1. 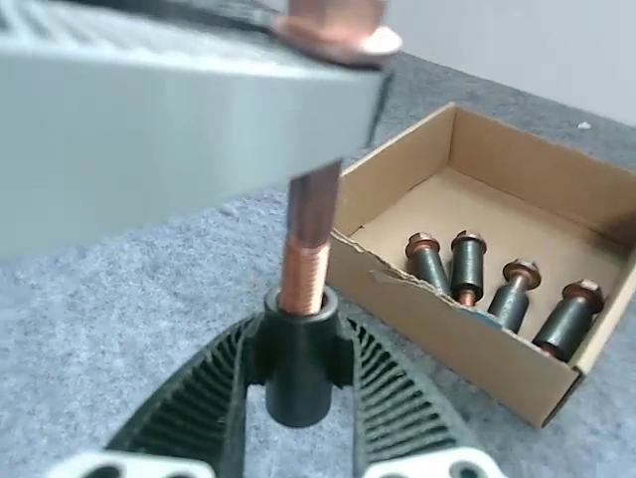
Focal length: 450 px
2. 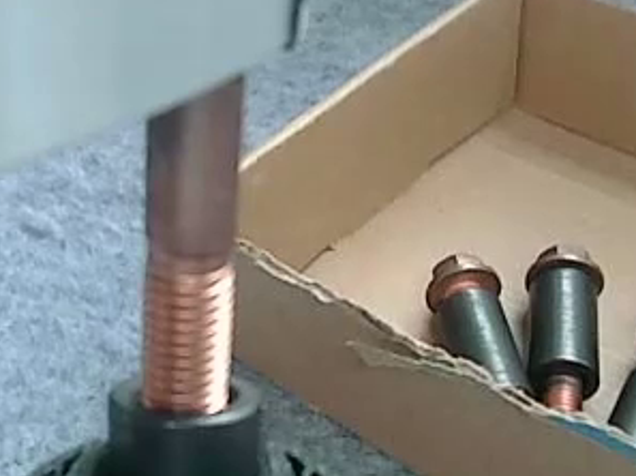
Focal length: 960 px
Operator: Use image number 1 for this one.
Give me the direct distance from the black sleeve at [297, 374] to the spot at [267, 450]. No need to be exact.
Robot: approx 0.10 m
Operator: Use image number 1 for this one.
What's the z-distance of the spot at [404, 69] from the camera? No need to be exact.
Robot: 0.49 m from the camera.
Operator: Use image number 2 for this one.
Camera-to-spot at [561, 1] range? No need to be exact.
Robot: 0.32 m or so.
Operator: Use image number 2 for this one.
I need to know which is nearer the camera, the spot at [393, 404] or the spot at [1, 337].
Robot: The spot at [393, 404] is nearer the lens.
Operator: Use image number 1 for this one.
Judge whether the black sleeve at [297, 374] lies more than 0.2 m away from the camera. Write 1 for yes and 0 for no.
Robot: 0
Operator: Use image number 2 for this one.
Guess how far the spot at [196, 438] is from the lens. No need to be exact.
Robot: Depth: 0.11 m.
